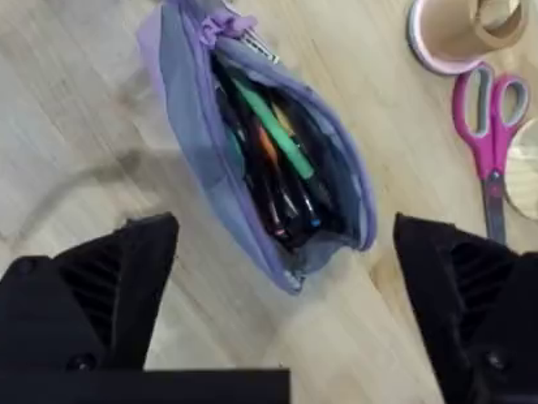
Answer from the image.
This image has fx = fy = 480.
Query: Tell me which of the pink-rimmed tape roll @ (463, 22) and the bag @ (202, 137) sits nearer to the lens.
Result: the bag
Query: How much is the width of the bag @ (202, 137)?
Result: approx. 93 millimeters
Query: Report the longest visible dimension of the bag @ (202, 137).
Result: approx. 210 millimeters
